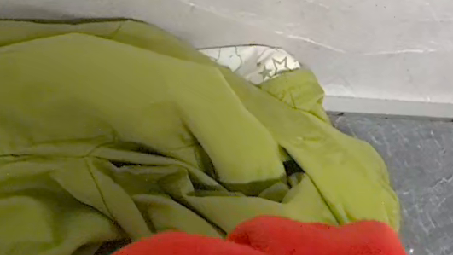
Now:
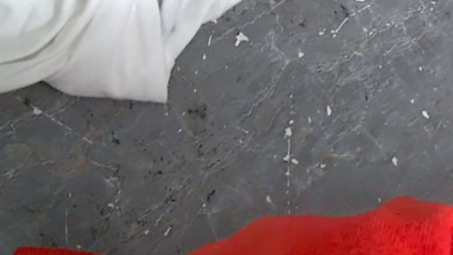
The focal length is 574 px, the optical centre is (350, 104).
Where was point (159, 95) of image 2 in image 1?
out of view
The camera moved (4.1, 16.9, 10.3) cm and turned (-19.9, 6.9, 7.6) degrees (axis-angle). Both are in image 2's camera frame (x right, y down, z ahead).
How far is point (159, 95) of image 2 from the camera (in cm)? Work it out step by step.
Same point in image 1: out of view, so can't triangulate
Depth ~ 36.5 cm
